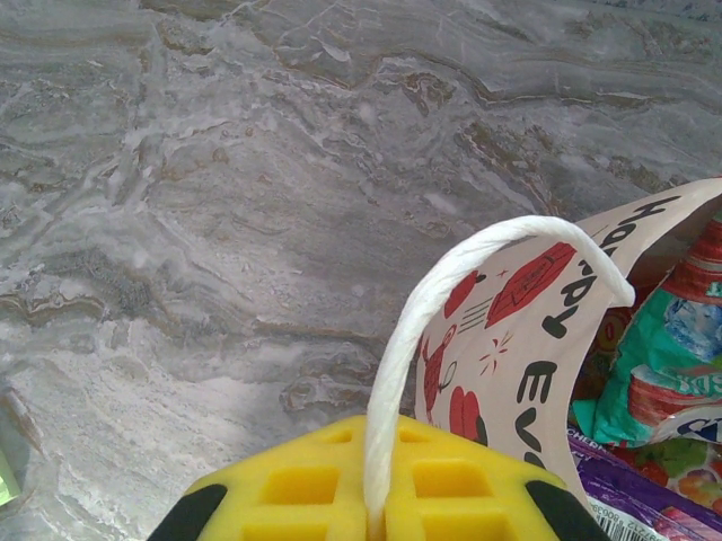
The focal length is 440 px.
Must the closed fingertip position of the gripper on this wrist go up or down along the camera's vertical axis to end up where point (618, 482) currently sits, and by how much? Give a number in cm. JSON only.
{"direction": "down", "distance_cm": 4.6}

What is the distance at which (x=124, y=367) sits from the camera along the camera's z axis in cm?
33.1

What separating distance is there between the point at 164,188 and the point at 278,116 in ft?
0.391

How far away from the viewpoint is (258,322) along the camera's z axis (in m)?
0.356

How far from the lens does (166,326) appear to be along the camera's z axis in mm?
344

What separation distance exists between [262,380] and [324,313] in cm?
7.2

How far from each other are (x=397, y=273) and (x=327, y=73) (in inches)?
8.06

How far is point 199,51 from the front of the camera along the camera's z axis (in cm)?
40.5

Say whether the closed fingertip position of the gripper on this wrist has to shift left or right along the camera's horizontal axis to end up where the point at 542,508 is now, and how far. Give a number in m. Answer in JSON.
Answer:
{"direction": "right", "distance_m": 0.021}

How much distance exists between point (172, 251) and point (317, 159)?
0.148 metres

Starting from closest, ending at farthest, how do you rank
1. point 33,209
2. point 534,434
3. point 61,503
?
point 534,434 < point 61,503 < point 33,209

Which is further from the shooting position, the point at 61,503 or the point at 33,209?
the point at 33,209

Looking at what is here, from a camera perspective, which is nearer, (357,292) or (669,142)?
(357,292)

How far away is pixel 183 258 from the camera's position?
1.175ft

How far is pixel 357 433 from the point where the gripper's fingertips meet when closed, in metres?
0.015

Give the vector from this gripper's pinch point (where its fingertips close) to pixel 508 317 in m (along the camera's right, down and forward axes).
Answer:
(0.051, -0.018, 0.070)

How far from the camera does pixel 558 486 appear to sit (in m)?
0.061

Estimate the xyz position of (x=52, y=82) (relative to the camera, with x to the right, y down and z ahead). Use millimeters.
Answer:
(-268, -161, 374)

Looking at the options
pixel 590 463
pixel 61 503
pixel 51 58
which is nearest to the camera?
pixel 590 463

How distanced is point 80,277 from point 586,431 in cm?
35.8

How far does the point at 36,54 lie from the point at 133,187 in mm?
149

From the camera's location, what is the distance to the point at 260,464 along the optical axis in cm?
6.9

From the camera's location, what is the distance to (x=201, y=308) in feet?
1.152

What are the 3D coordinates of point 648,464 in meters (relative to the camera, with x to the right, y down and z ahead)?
(0.142, 0.098, 0.221)

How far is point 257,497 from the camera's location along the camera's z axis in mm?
61

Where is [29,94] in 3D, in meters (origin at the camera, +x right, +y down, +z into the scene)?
(-0.283, -0.149, 0.368)
